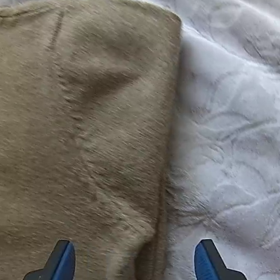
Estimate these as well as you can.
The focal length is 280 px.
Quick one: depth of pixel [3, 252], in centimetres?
Its depth is about 16.7 centimetres.

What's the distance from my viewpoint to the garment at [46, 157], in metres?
Its depth is about 0.181 metres.

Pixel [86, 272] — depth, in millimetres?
169 millimetres from the camera.

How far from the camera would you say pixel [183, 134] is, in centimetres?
It's about 19.0 centimetres away.

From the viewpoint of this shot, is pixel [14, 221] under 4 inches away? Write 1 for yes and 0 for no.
0

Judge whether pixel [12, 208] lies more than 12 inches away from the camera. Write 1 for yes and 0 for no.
0

